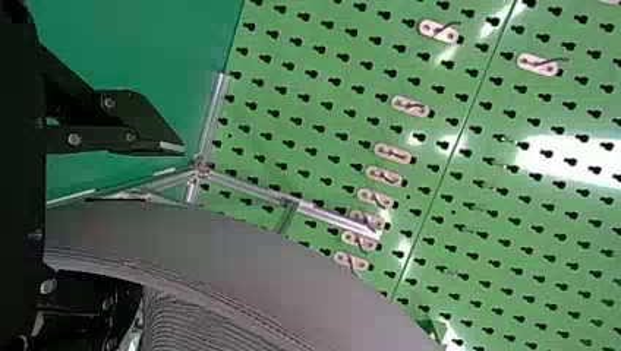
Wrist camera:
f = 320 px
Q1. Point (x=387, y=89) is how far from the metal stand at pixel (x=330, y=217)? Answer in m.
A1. 0.283 m

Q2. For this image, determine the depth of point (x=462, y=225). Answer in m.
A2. 0.679 m

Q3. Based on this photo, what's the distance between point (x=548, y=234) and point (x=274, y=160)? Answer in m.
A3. 0.590 m

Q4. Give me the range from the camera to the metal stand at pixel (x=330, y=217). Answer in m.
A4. 0.660 m

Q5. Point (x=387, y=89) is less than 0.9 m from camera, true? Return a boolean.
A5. true

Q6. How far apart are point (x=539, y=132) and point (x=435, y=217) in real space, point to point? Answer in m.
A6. 0.261 m

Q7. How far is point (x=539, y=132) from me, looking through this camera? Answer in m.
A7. 0.620 m

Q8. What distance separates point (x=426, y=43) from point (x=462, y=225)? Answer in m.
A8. 0.386 m

